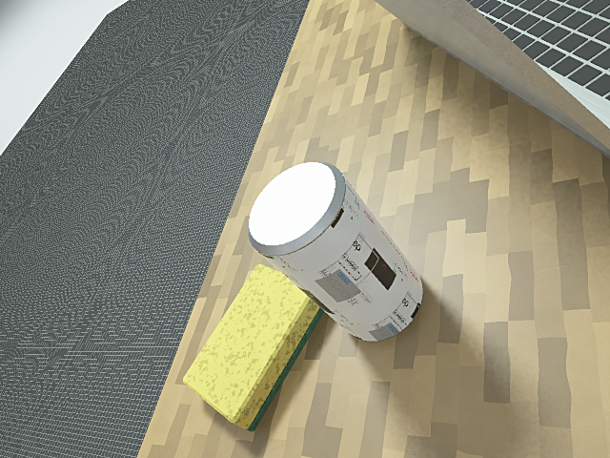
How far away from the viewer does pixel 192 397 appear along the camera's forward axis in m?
0.398

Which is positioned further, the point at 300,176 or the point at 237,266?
the point at 237,266

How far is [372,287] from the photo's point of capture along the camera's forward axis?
287 millimetres

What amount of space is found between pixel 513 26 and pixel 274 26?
242.6 centimetres

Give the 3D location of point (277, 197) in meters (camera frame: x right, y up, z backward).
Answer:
(-0.016, 0.018, -0.281)

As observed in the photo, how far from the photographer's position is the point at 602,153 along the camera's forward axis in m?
0.318

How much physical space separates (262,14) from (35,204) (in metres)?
1.878

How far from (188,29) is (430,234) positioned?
11.789ft

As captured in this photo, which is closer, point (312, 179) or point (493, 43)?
point (493, 43)

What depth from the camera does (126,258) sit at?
6.747 ft

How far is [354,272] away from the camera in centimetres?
27.4

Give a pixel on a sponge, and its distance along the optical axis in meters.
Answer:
(254,347), 0.358 meters

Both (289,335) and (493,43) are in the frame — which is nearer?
(493,43)

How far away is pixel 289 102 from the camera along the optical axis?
1.950 ft

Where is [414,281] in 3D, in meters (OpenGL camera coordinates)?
(0.073, -0.035, -0.320)

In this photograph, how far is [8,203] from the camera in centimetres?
344.7

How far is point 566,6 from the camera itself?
405mm

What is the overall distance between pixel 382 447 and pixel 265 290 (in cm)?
15.0
